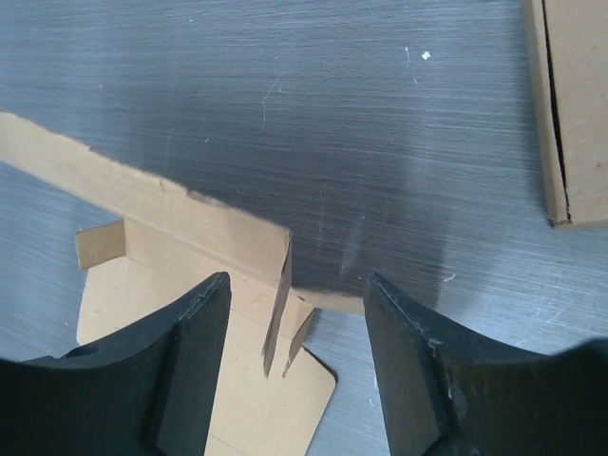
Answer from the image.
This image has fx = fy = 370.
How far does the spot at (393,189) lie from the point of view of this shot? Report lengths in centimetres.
37.1 centimetres
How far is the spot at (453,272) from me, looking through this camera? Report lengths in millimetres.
355 millimetres
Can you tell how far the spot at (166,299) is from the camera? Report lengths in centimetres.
47.3 centimetres
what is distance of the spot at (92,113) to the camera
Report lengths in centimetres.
53.3 centimetres
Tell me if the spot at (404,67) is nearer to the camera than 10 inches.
Nope
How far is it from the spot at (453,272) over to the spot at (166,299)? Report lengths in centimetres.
34.1 centimetres
